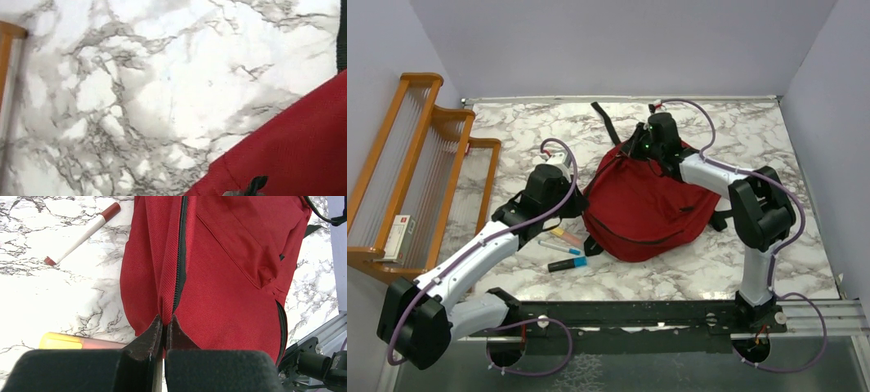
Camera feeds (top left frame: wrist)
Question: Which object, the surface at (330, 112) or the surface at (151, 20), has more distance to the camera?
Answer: the surface at (151, 20)

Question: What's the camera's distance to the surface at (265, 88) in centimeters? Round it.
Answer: around 27 cm

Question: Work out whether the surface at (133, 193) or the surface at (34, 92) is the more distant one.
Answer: the surface at (34, 92)

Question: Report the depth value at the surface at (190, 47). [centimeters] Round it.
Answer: around 33 cm

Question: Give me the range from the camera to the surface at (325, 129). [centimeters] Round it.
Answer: around 17 cm

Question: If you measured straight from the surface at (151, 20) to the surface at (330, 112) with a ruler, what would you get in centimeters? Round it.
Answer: around 22 cm

